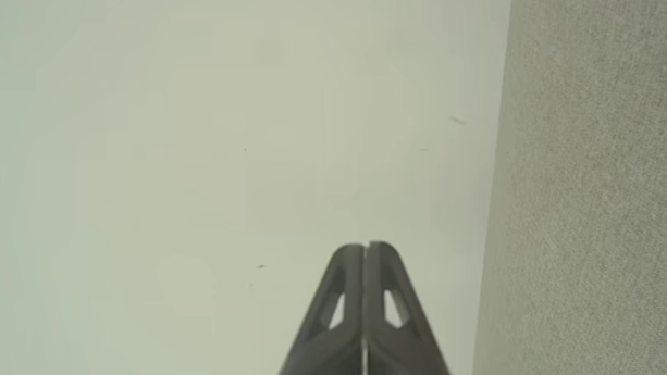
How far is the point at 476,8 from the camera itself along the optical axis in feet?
1.754

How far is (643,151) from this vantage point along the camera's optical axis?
0.212m

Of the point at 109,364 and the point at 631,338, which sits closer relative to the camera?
the point at 631,338

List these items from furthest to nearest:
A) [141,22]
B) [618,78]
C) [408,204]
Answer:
1. [408,204]
2. [141,22]
3. [618,78]

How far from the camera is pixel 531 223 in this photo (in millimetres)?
351

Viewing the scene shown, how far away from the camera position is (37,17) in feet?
1.840

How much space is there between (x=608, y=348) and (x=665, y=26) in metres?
0.148

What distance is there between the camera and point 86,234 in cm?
67.5

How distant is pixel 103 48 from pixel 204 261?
10.82 inches

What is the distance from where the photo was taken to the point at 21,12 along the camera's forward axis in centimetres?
55.9

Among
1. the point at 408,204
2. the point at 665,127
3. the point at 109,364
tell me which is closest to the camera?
the point at 665,127

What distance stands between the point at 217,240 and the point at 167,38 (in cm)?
24.7

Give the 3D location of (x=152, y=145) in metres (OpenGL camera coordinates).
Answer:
(-0.200, 0.047, -0.623)

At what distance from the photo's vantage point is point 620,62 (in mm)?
231

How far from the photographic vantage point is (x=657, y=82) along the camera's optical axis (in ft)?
0.666

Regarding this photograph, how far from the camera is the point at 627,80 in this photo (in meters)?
0.226

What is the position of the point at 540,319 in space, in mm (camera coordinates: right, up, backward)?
(135, -86, -336)

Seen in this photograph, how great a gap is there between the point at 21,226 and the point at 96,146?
153 millimetres

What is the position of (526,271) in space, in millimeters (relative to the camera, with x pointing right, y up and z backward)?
(135, -59, -364)

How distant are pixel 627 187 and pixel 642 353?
72 millimetres

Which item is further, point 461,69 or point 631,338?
point 461,69

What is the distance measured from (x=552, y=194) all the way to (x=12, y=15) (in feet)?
1.778

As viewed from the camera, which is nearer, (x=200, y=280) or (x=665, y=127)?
(x=665, y=127)
